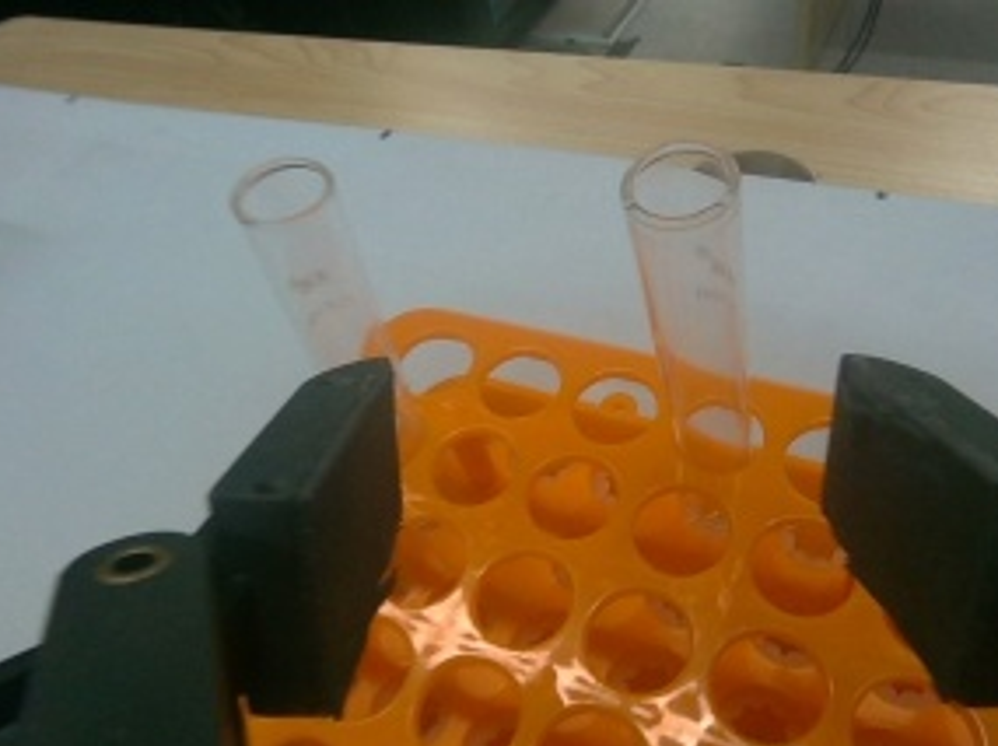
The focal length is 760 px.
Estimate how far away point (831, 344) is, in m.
0.219
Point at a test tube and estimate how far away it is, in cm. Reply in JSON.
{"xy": [681, 183], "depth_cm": 9.8}
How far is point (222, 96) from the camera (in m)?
0.403
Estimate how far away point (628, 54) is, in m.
1.620
